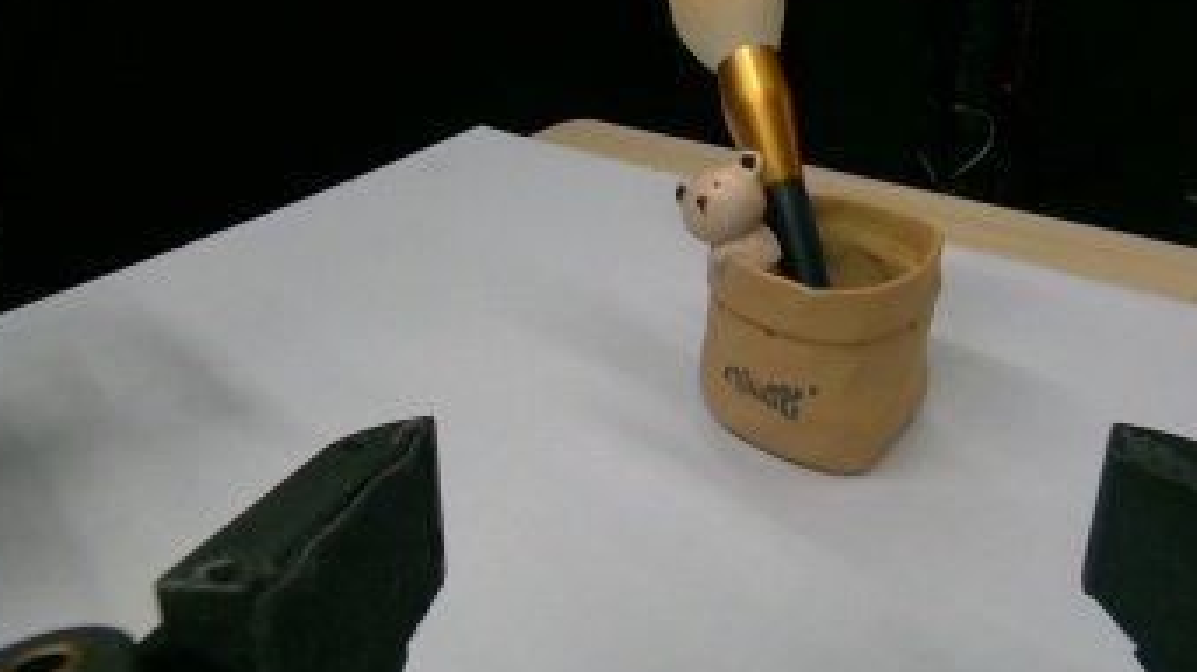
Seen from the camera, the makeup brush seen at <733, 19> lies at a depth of 0.259 m.
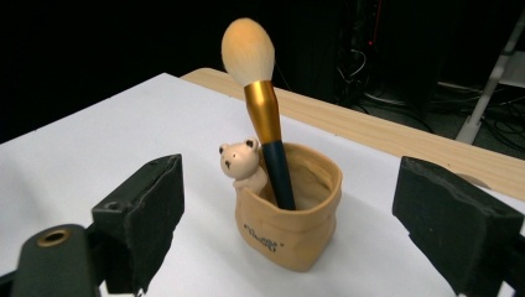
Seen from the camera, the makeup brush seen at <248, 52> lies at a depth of 0.198 m.
